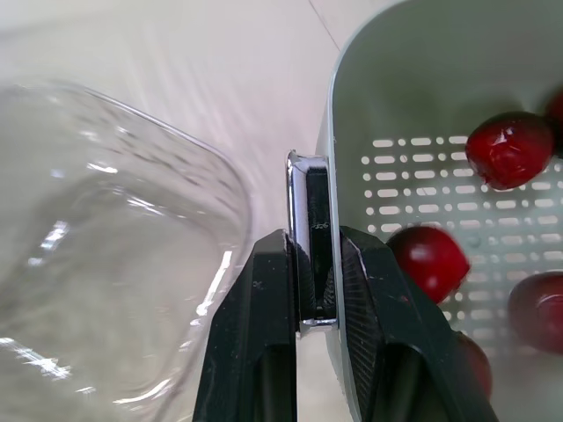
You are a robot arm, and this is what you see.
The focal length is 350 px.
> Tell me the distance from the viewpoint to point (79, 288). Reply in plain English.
Relative to the camera, point (79, 288) sits at a depth of 20.6 cm.
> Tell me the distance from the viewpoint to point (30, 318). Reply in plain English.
Relative to the camera, point (30, 318) sits at a depth of 20.1 cm.
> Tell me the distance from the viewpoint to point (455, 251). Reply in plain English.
Relative to the camera, point (455, 251) sits at a depth of 12.9 cm.
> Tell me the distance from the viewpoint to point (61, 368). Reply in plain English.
Relative to the camera, point (61, 368) sits at a depth of 19.4 cm.
